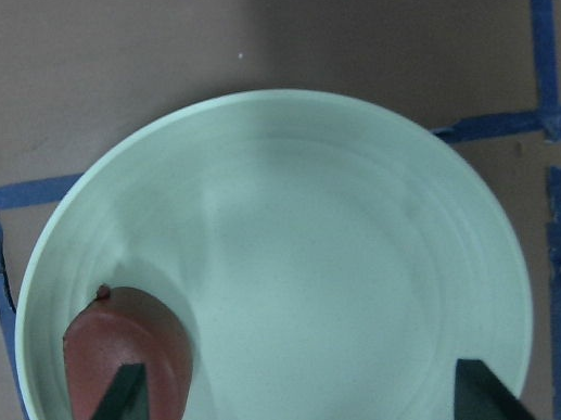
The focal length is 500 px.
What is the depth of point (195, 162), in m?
0.19
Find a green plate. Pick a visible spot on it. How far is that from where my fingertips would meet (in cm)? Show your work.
Where the fingertips would meet: at (296, 375), depth ≈ 16.0 cm
Green plate: at (333, 257), depth ≈ 21.2 cm
Ahead = object depth - fingertip depth = 21.2 - 16.0 = 5.2 cm
Right of the fingertips ≈ 1.9 cm
Down from the fingertips ≈ -3.1 cm
Total distance = √(ahead² + right² + down²) = √(5.2² + 1.9² + (-3.1)²) = 6.3 cm
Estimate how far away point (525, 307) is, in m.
0.20
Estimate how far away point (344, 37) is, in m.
0.20
